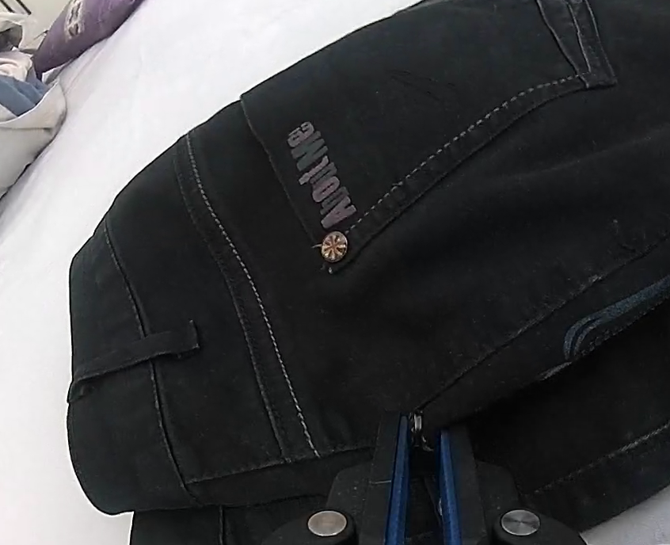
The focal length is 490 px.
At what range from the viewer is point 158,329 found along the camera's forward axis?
17.5 centimetres

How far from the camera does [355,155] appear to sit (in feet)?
0.491

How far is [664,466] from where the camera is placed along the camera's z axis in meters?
0.094

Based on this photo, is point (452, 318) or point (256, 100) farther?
point (256, 100)

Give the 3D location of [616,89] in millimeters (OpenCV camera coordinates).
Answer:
(80, -56, 120)

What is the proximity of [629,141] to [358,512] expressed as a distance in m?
0.115

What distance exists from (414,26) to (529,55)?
4.3cm

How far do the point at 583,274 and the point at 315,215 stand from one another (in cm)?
8.0

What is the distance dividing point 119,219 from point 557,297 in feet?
0.536

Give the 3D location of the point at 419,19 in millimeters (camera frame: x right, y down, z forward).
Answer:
(26, -90, 156)

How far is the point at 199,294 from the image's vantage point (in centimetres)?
16.9

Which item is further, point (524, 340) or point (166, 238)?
point (166, 238)

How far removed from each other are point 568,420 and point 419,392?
3.9cm

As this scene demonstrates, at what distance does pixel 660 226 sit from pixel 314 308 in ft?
0.318

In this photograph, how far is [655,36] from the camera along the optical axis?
0.389 ft

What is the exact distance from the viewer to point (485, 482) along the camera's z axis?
0.083m

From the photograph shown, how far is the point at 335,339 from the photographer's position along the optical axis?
137 mm

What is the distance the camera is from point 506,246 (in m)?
0.118

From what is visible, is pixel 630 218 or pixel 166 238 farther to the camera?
pixel 166 238

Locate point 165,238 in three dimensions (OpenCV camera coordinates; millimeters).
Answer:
(-63, -13, 173)

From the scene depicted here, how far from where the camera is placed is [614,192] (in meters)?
0.108
